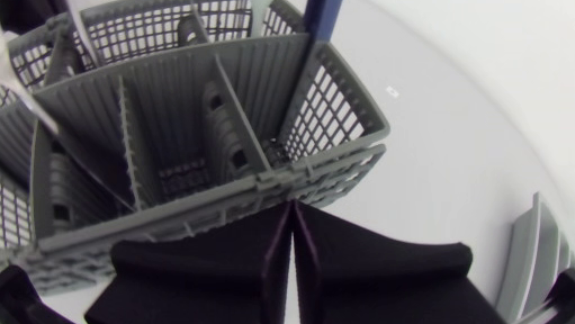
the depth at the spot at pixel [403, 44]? Around 16.3 in.
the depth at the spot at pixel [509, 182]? Around 11.9 in.
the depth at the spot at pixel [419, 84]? Around 14.0 in.
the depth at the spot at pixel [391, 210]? Around 9.0 in.
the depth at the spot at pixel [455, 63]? Around 17.7 in.
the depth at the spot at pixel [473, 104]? Around 15.1 in.
